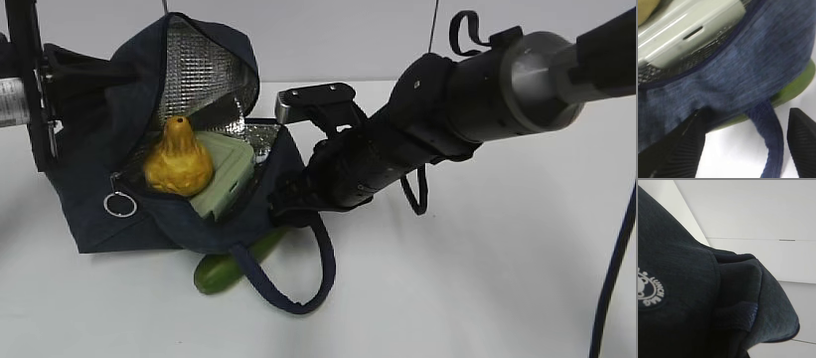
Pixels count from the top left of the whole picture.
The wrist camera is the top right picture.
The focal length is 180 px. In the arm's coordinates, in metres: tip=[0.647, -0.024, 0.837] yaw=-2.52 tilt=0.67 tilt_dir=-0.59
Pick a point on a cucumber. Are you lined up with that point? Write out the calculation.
Cucumber: pixel (797, 87)
Where the gripper would land, going straight down: (752, 119)
Error right in the image ≈ 0.035 m
Error up in the image ≈ 0.027 m
Image right, in the arm's axes = (cos(yaw), sin(yaw)) = (cos(-2.52), sin(-2.52)) = (-0.813, -0.582)
Image up, in the arm's axes = (-sin(yaw), cos(yaw)) = (0.582, -0.813)
Move = error right × image right + error up × image up = 0.035 × (-0.813, -0.582) + 0.027 × (0.582, -0.813) = (-0.013, -0.042) m
Target = tip + move = (0.647, -0.024) + (-0.013, -0.042) = (0.634, -0.066) m
Distance to move = √((-0.013)² + (-0.042)²) = 0.044 m
Lined up (within 0.02 m)? 0.044 ≥ 0.02, so no
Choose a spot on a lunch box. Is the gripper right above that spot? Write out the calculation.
Lunch box: pixel (688, 30)
Where the gripper would land, going straight down: (752, 119)
Error right in the image ≈ -0.044 m
Error up in the image ≈ 0.069 m
Image right, in the arm's axes = (cos(yaw), sin(yaw)) = (cos(-2.52), sin(-2.52)) = (-0.813, -0.582)
Image up, in the arm's axes = (-sin(yaw), cos(yaw)) = (0.582, -0.813)
Move = error right × image right + error up × image up = -0.044 × (-0.813, -0.582) + 0.069 × (0.582, -0.813) = (0.076, -0.030) m
Target = tip + move = (0.647, -0.024) + (0.076, -0.030) = (0.723, -0.054) m
Distance to move = √(0.076² + (-0.030)²) = 0.082 m
Lined up (within 0.02 m)? 0.082 ≥ 0.02, so no
